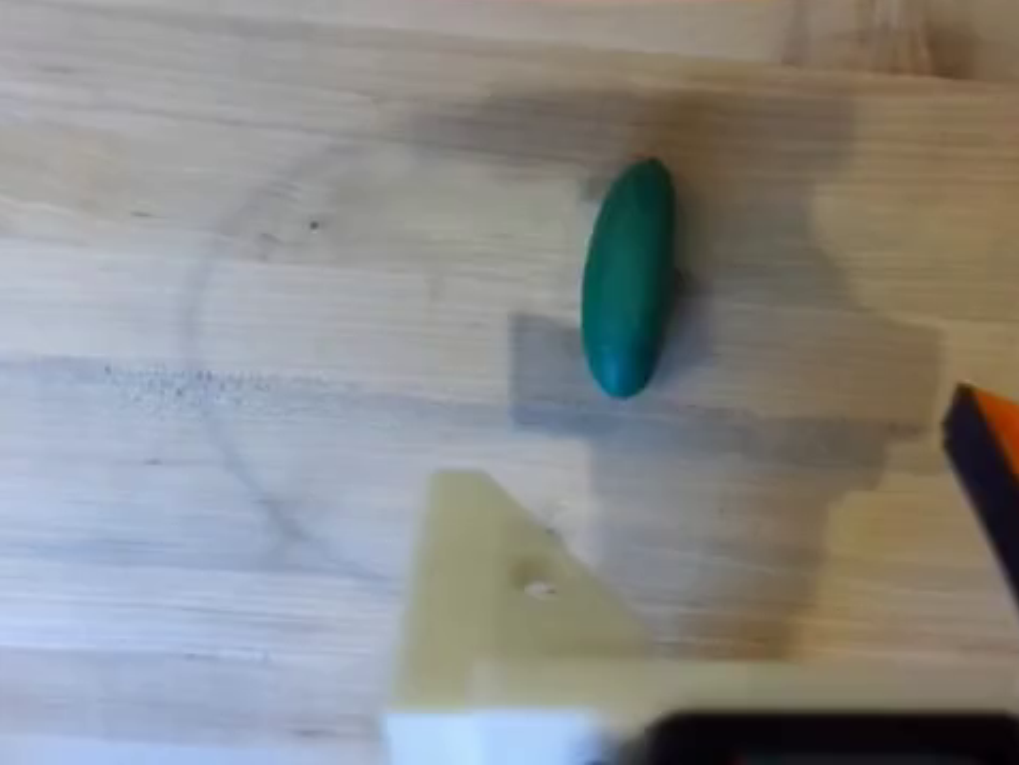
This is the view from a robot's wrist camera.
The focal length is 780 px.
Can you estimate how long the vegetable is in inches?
3.5

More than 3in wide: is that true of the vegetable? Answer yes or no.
No.

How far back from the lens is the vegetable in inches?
11.3

